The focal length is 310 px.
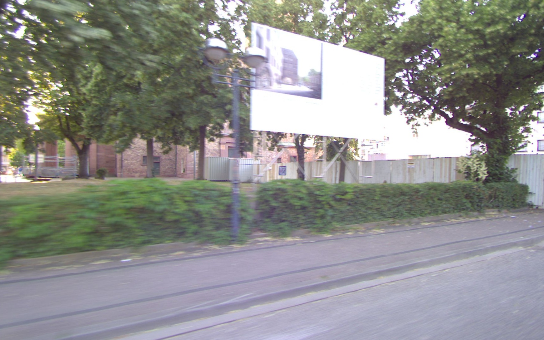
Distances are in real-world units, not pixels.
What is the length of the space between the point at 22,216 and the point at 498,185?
13.8 m

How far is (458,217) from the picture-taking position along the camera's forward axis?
29.9 feet

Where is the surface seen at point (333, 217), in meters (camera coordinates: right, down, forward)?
(1.52, 1.12, 7.57)

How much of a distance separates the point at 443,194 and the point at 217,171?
2748 cm

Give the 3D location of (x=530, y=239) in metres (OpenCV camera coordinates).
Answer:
(5.99, 1.55, 7.19)

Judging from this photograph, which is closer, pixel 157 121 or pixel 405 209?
pixel 405 209

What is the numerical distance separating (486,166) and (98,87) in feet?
77.8

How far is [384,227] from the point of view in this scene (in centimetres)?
772

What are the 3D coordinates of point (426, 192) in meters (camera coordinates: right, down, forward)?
(4.70, 0.66, 9.39)

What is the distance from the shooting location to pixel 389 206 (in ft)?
28.0

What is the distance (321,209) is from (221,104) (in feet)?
26.9

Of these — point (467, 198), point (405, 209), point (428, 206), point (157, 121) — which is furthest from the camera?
point (157, 121)

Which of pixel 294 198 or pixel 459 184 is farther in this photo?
pixel 459 184

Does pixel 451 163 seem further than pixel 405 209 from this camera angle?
Yes

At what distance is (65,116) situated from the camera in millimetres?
32168

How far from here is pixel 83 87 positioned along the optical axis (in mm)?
21443

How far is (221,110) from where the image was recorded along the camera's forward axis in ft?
42.3

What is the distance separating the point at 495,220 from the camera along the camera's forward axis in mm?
8873

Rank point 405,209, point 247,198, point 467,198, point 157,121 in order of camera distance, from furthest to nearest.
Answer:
point 157,121 → point 467,198 → point 405,209 → point 247,198

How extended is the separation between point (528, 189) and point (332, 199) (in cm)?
1052

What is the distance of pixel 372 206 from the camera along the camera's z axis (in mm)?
8241

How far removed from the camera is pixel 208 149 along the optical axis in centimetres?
4748

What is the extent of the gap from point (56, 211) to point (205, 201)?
7.67ft
